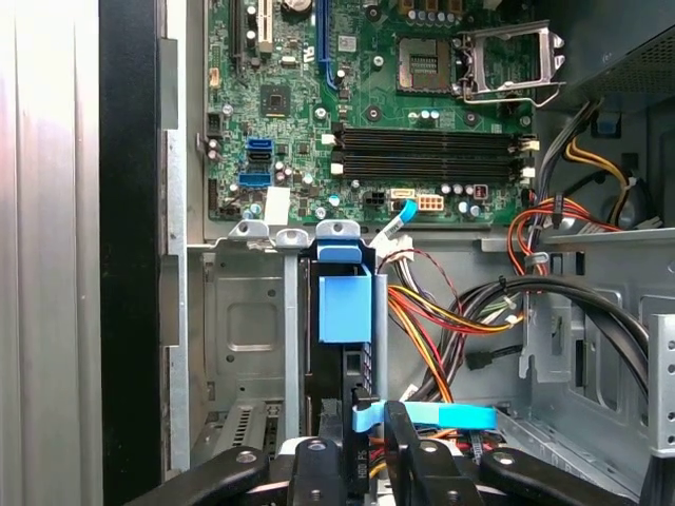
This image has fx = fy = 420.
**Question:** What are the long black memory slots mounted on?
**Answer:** The green circuit board

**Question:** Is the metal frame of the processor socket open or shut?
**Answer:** The metal frame is swung open, leaving the socket uncovered.

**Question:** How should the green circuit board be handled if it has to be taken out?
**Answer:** Hold it by its edges and avoid touching the chips or the bare processor socket.

**Question:** Work out whether the point @ [248, 317] or the point @ [340, 349] is the more distant one. Answer in JSON.
**Answer:** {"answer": "point @ [248, 317]"}

